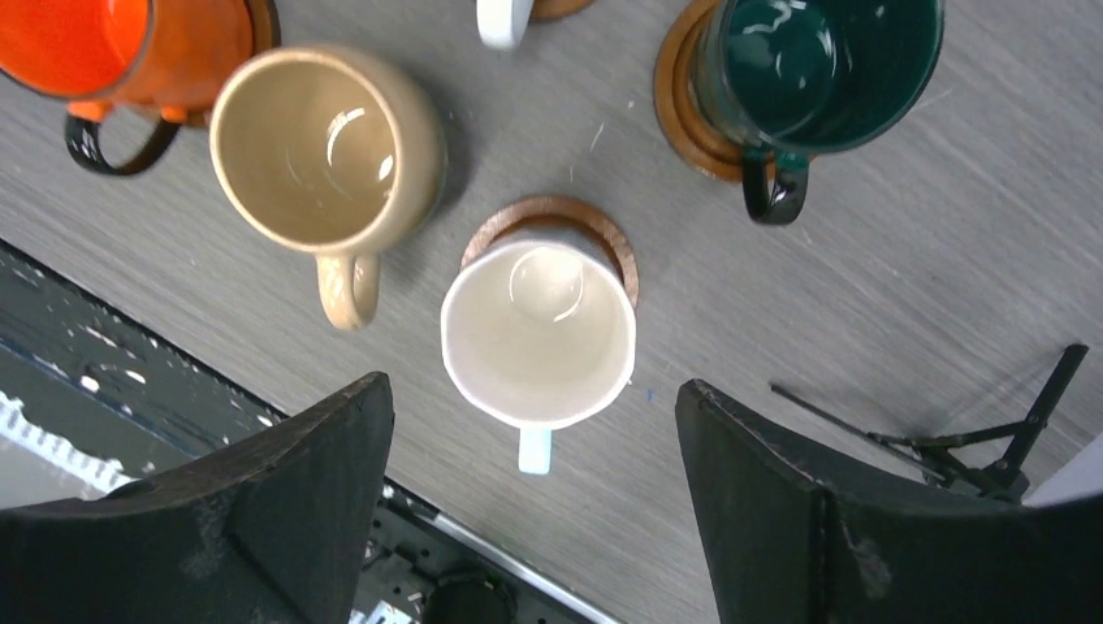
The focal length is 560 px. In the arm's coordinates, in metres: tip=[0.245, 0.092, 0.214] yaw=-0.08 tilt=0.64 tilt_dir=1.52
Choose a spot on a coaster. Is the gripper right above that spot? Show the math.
Coaster: pixel (545, 211)
Spot straight below the gripper: (545, 273)
Gap right in the image ~ 0.000 m
Gap up in the image ~ 0.037 m
Image right, in the arm's axes = (cos(yaw), sin(yaw)) = (cos(-0.08), sin(-0.08)) = (0.997, -0.080)
Image up, in the arm's axes = (-sin(yaw), cos(yaw)) = (0.080, 0.997)
Move = gap right * image right + gap up * image up = 0.000 * (0.997, -0.080) + 0.037 * (0.080, 0.997) = (0.003, 0.037) m
Goal = tip + move = (0.245, 0.092) + (0.003, 0.037) = (0.248, 0.129) m
Length of the move = sqrt(0.003**2 + 0.037**2) = 0.037 m
Lined up (within 0.02 m)? 0.037 >= 0.02, so no
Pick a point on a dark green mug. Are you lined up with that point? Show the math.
Dark green mug: pixel (813, 68)
Spot straight below the gripper: (545, 273)
Gap right in the image ~ 0.145 m
Gap up in the image ~ 0.114 m
Image right, in the arm's axes = (cos(yaw), sin(yaw)) = (cos(-0.08), sin(-0.08)) = (0.997, -0.080)
Image up, in the arm's axes = (-sin(yaw), cos(yaw)) = (0.080, 0.997)
Move = gap right * image right + gap up * image up = 0.145 * (0.997, -0.080) + 0.114 * (0.080, 0.997) = (0.154, 0.102) m
Goal = tip + move = (0.245, 0.092) + (0.154, 0.102) = (0.399, 0.194) m
Length of the move = sqrt(0.154**2 + 0.102**2) = 0.185 m
Lined up (within 0.02 m)? 0.185 >= 0.02, so no
